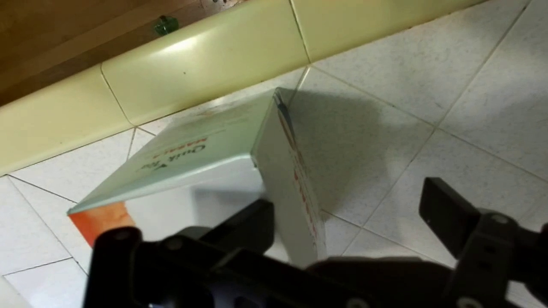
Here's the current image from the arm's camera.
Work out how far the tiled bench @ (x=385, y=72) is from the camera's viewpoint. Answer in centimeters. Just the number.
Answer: 22.6
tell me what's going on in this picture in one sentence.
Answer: a black gripper is reaching toward a white and green cardboard box lying on a white tiled surface with a yellow tile edge.
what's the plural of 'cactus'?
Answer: cacti or cactuses
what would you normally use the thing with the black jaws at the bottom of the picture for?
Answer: it's a gripper, normally used for grabbing and holding objects.
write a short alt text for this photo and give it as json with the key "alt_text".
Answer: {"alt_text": "a cardboard box on a white tiled counter with yellow edging, seen from above a black gripper"}
